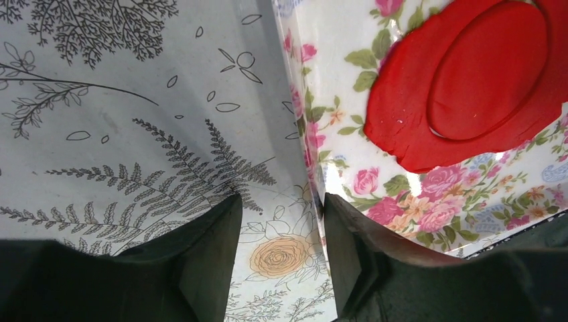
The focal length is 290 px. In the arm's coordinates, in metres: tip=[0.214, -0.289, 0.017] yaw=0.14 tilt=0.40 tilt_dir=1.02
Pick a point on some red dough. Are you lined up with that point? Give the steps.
Red dough: at (470, 88)
Where the gripper would land: (278, 192)
Offset right in the image ≈ 0.093 m
Offset up in the image ≈ 0.053 m
Image right, in the arm's axes = (cos(yaw), sin(yaw)) = (cos(0.14), sin(0.14)) = (0.990, 0.140)
Image up, in the arm's axes = (-sin(yaw), cos(yaw)) = (-0.140, 0.990)
Move = offset right × image right + offset up × image up = 0.093 × (0.990, 0.140) + 0.053 × (-0.140, 0.990) = (0.085, 0.065) m
New position = tip + move = (0.214, -0.289) + (0.085, 0.065) = (0.299, -0.224) m
Length of the move = √(0.085² + 0.065²) = 0.107 m
Lined up (within 0.02 m)? 0.107 ≥ 0.02, so no
